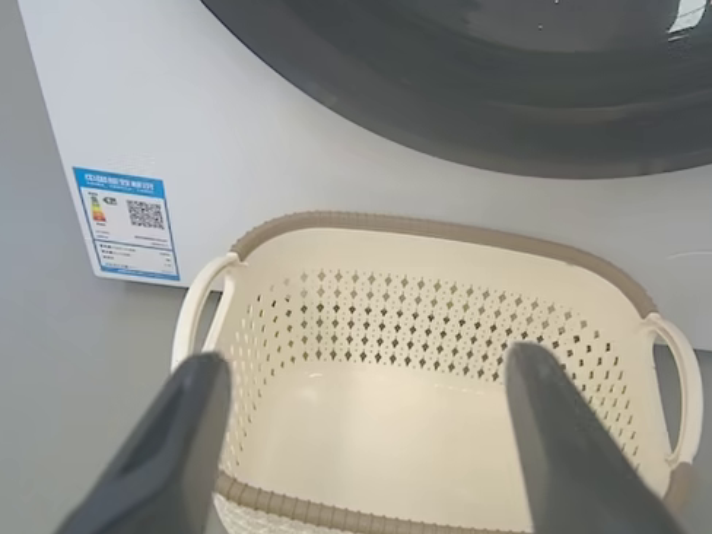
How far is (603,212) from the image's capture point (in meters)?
0.457

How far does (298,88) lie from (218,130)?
0.251 ft

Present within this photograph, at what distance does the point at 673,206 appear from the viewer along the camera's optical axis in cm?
44.8

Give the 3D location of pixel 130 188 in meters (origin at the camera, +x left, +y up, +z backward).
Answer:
(0.150, 0.052, -0.484)

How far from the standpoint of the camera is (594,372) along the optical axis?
46.8 cm

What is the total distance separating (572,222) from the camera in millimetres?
465

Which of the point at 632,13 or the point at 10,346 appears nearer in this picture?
the point at 632,13

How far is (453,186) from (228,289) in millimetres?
154

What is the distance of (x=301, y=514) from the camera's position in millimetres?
322

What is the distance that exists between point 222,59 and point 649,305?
0.292m

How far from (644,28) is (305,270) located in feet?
0.823

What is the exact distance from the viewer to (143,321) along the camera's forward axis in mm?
553

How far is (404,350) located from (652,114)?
24.6 cm

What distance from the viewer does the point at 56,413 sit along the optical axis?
49.4 centimetres

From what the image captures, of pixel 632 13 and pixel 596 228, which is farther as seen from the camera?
pixel 596 228

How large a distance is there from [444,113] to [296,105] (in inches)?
3.73

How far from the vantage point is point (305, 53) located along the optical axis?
1.201 ft

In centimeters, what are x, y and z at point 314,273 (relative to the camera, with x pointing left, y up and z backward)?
(2.7, -0.5, -48.0)

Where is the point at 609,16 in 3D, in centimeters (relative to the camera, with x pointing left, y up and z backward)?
(-12.7, 12.5, -34.9)

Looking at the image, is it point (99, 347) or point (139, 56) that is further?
point (99, 347)

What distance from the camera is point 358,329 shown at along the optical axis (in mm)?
513
